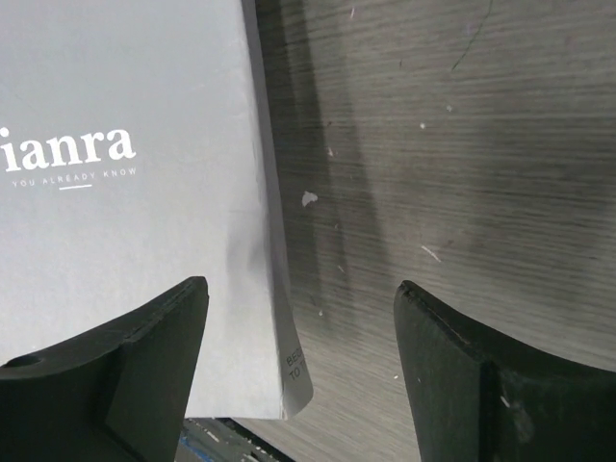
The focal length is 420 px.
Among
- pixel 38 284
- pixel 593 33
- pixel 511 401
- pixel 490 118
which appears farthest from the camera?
pixel 38 284

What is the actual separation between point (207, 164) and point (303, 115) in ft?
0.171

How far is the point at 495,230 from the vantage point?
0.150 meters

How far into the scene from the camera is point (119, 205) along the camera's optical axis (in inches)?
6.81

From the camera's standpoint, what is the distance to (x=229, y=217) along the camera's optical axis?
0.169 meters

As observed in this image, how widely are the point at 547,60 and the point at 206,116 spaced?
0.385 ft

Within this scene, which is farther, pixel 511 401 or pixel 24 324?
pixel 24 324

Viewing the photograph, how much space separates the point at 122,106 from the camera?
165 mm

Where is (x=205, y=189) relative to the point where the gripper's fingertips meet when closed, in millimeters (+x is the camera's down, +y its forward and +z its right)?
(-37, 18, -38)

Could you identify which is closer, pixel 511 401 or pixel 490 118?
pixel 511 401

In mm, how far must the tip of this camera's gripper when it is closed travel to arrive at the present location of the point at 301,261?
71

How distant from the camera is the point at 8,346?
0.191 meters

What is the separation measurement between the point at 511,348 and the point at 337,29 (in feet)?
0.447

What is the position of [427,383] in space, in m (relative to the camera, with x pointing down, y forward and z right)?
(0.040, 0.108, 0.031)

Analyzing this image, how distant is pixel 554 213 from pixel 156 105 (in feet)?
0.490

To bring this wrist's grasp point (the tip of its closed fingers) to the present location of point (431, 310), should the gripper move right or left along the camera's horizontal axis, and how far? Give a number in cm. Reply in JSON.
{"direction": "right", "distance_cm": 3.6}

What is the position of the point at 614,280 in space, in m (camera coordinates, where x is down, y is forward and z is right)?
(0.016, 0.130, 0.097)

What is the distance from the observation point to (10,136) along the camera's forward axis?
0.171 m

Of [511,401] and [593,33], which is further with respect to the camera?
[593,33]

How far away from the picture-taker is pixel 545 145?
0.432ft

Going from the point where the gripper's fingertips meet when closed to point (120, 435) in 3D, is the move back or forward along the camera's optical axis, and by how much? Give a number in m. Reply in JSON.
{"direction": "back", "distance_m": 0.067}

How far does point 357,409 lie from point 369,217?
11.3 cm

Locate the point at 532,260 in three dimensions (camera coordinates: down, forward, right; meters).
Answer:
(0.010, 0.145, 0.078)

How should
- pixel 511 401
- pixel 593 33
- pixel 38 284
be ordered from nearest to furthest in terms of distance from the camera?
pixel 511 401 < pixel 593 33 < pixel 38 284

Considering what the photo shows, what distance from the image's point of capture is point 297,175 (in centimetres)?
20.3

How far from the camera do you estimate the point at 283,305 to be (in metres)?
0.173
